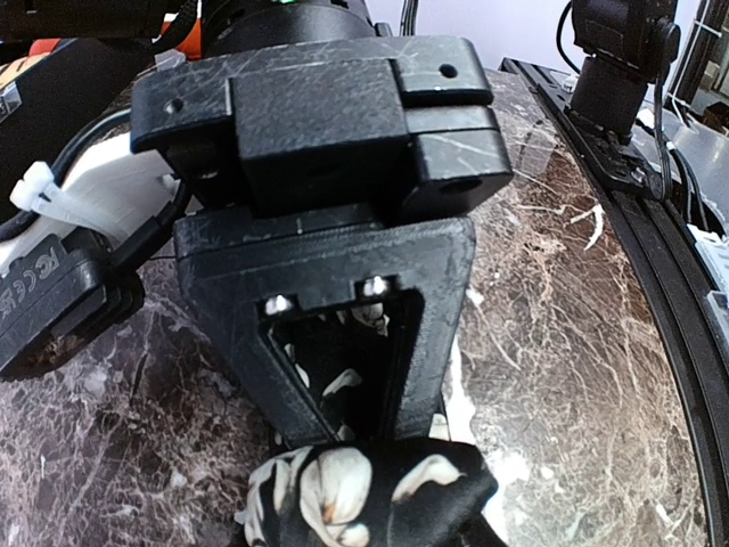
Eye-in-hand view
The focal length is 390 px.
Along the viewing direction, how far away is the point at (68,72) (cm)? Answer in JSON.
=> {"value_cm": 20.9}
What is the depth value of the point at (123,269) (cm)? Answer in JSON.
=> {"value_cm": 9.5}
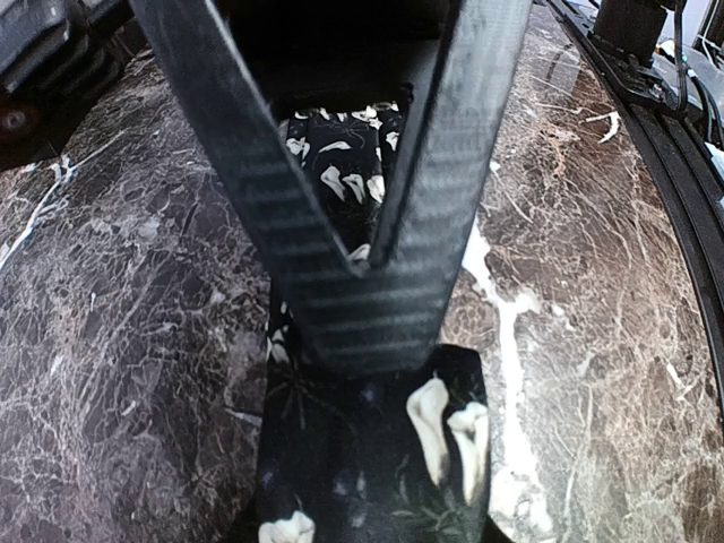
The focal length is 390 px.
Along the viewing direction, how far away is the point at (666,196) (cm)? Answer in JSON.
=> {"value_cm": 16.4}
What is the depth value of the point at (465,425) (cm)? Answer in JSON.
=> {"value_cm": 6.1}
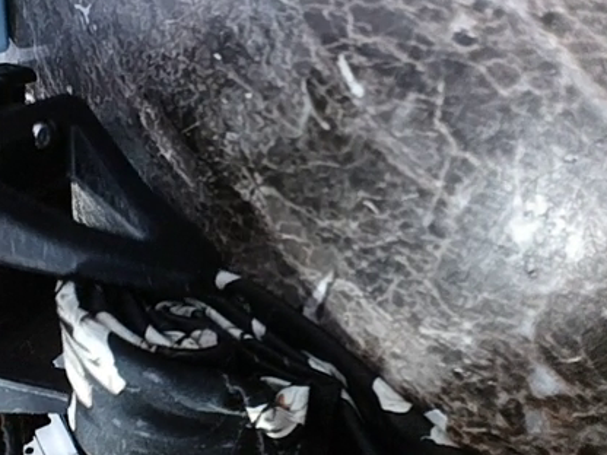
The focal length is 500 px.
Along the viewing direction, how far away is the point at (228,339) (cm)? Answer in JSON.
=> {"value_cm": 9.5}
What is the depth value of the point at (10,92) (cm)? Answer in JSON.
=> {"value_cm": 13.5}
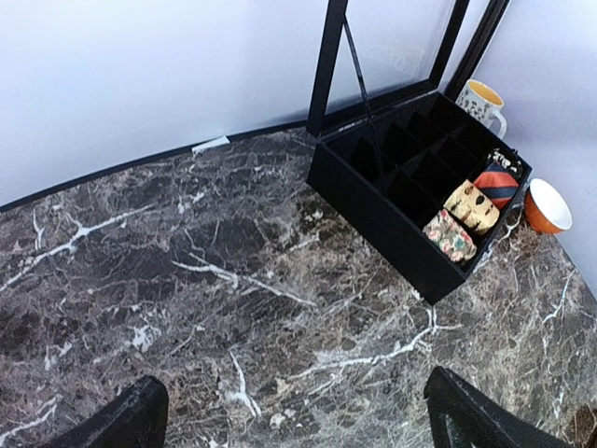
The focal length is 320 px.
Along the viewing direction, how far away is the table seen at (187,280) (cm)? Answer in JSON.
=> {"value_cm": 34.1}
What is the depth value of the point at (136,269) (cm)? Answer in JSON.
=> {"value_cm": 33.7}
